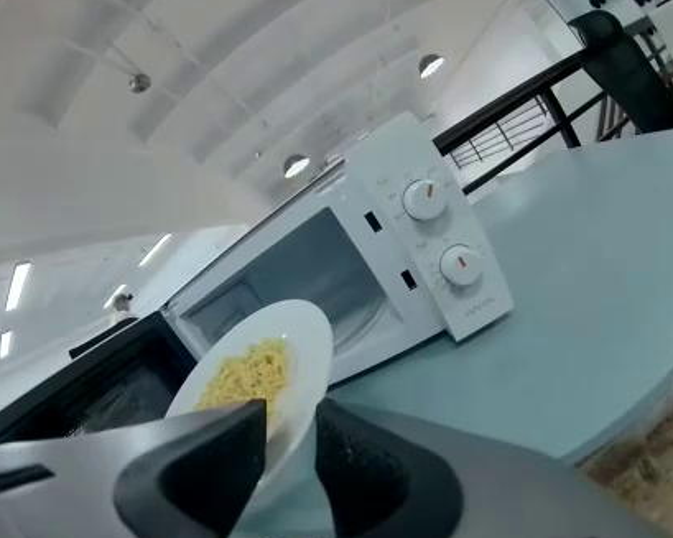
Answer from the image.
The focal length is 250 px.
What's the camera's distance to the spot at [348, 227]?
286 millimetres

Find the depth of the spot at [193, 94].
2655 millimetres

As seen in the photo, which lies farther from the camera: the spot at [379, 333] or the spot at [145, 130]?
the spot at [145, 130]

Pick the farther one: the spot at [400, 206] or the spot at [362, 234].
the spot at [362, 234]

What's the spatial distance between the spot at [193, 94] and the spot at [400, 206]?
3910 millimetres

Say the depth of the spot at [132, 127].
2338 millimetres

